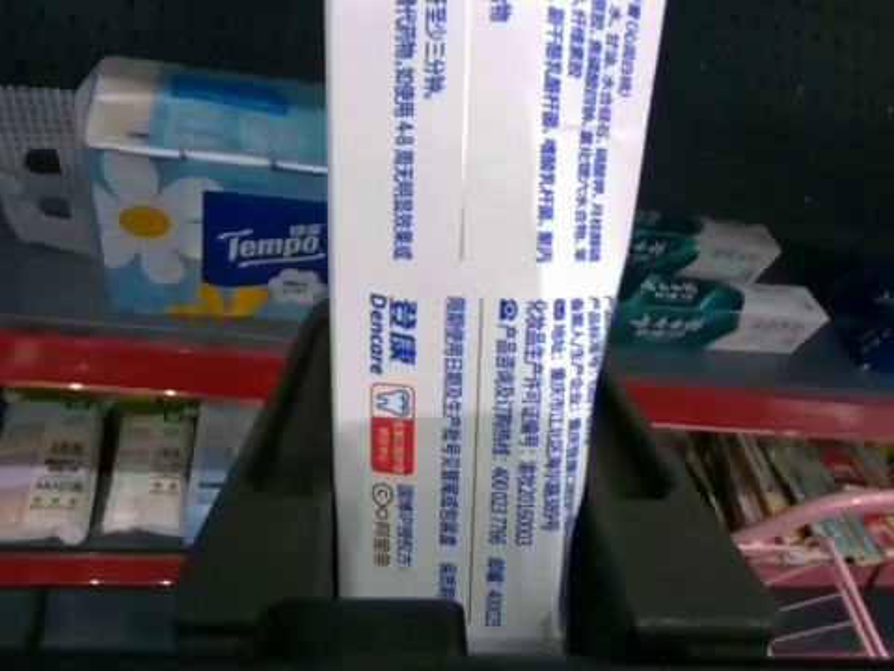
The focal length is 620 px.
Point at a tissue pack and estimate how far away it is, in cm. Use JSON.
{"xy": [203, 138], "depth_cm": 35.2}
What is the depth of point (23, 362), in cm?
41.7
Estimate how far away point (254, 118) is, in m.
0.378
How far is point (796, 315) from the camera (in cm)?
53.2
